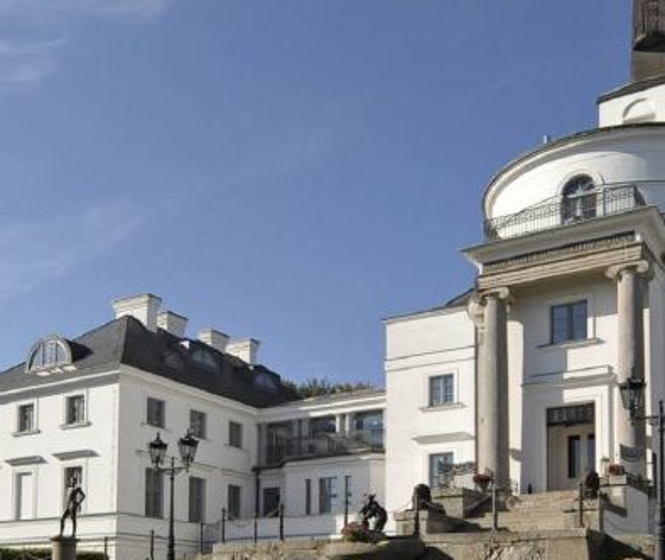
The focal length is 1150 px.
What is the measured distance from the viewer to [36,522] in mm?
45741

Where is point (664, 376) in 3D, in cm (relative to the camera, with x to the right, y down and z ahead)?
(944, 276, 3260)

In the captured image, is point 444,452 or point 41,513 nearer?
point 444,452

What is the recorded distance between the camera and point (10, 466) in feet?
156

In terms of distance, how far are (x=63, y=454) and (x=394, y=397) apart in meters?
14.2

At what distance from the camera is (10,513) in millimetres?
46830

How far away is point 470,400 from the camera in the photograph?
38.2 meters

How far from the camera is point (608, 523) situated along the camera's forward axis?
28.0 meters

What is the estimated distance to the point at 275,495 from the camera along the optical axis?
50264mm

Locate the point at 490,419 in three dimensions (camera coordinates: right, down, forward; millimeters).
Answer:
(4598, 4060, 33446)

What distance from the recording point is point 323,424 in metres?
50.3

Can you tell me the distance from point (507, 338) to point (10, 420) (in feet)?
77.4

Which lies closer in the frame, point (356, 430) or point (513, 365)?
point (513, 365)

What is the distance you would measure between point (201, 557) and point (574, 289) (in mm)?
14735

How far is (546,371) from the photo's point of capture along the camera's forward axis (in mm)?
34188

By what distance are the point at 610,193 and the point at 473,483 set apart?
960 cm

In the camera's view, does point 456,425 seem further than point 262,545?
Yes

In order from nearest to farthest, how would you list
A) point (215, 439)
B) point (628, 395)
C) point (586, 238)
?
point (628, 395) < point (586, 238) < point (215, 439)

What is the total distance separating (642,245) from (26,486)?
90.1 feet

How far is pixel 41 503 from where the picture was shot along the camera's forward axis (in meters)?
45.9

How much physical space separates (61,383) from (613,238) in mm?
24371

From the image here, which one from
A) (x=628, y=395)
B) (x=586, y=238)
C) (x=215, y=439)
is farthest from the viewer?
(x=215, y=439)

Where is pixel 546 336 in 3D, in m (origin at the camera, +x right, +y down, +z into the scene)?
(6.42, 1.70, 34.52)
